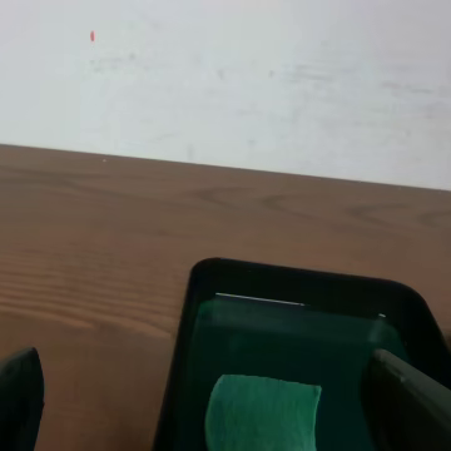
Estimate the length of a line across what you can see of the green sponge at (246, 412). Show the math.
Actual size ≈ 6.4 cm
Edges: (207, 412), (316, 412)
Apparent size = 316 − 207 = 109 px
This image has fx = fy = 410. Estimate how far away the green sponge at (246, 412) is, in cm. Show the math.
Distance from the camera = focal length × actual size / apparent size = 410 × 6.4 / 109 = 24.1 cm
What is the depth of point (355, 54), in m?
0.508
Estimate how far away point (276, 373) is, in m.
0.293
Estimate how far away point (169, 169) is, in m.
0.582
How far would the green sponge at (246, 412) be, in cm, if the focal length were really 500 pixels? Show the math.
Distance from the camera = focal length × actual size / apparent size = 500 × 6.4 / 109 = 29.4 cm
